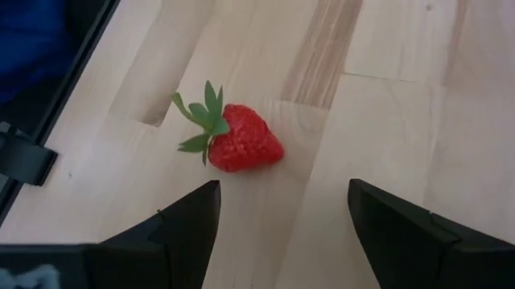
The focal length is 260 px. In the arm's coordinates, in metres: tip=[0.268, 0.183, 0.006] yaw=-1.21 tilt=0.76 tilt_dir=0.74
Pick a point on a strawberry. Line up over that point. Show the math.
Strawberry: at (236, 141)
Going straight down, the gripper lands at: (292, 196)
Offset right in the picture ~ -0.018 m
Offset up in the picture ~ 0.021 m
Picture right, in the arm's axes = (cos(yaw), sin(yaw)) = (cos(-1.21), sin(-1.21)) = (0.353, -0.936)
Picture up, in the arm's axes = (-sin(yaw), cos(yaw)) = (0.936, 0.353)
Move = offset right * picture right + offset up * picture up = -0.018 * (0.353, -0.936) + 0.021 * (0.936, 0.353) = (0.013, 0.024) m
New position = tip + move = (0.268, 0.183) + (0.013, 0.024) = (0.281, 0.207) m
Distance to move = sqrt(0.013**2 + 0.024**2) = 0.027 m
Lined up already (within 0.02 m)? 0.027 >= 0.02, so no
